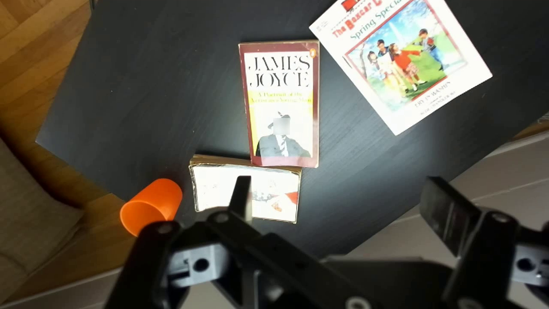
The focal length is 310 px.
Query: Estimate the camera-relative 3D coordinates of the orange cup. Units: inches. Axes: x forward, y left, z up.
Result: (18.8, 7.6, -2.6)
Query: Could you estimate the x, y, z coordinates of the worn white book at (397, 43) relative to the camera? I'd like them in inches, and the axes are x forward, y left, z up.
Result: (15.4, -5.9, 5.5)
